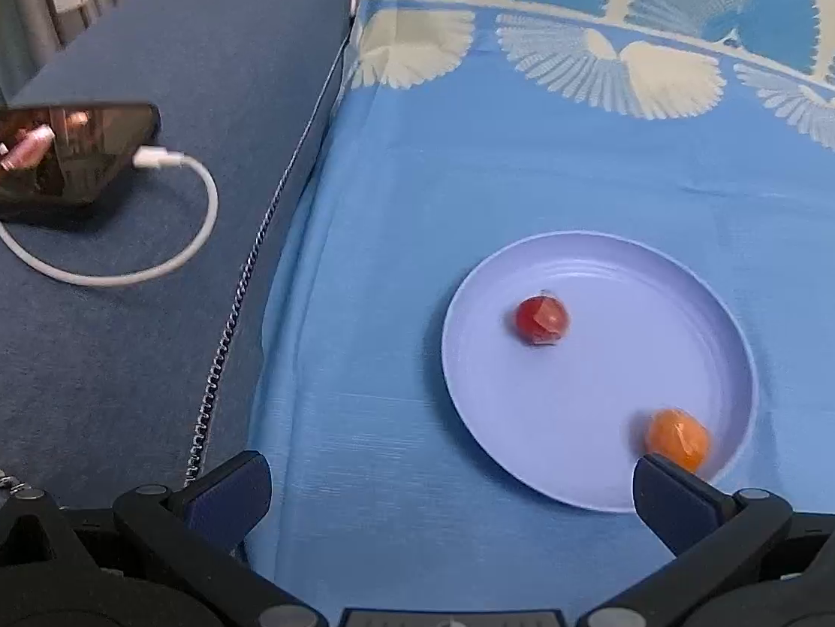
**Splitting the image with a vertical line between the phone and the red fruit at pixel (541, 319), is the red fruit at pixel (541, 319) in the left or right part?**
Right.

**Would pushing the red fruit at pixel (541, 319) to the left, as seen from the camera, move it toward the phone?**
Yes.

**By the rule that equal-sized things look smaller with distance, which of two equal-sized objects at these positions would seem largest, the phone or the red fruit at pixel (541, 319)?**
The phone.

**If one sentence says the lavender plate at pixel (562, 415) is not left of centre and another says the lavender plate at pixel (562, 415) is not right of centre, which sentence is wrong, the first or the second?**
The second.

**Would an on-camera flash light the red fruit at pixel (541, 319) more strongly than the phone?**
No.

